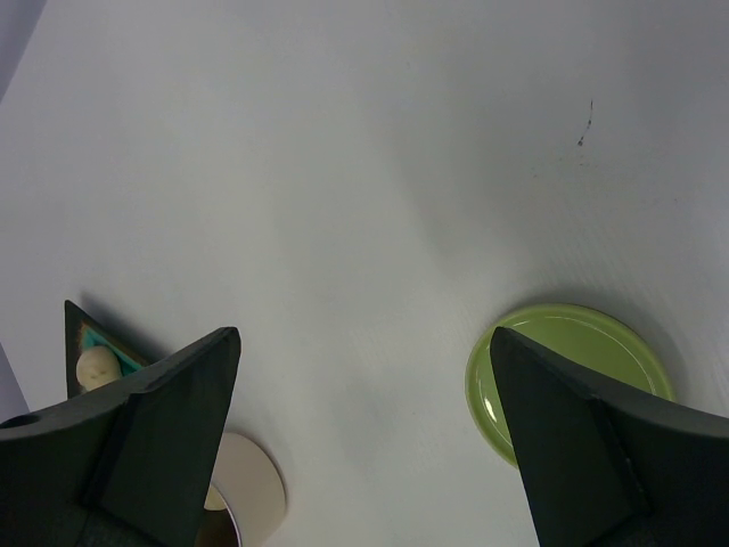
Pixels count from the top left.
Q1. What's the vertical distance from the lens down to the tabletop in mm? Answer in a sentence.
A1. The camera is at 272 mm.

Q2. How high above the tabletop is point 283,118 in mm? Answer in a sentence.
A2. Its height is 0 mm.

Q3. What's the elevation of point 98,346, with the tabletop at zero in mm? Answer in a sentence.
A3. It's 17 mm up.

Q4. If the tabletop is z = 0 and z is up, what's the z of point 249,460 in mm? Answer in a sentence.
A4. It's 20 mm up.

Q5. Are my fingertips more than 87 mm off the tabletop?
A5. yes

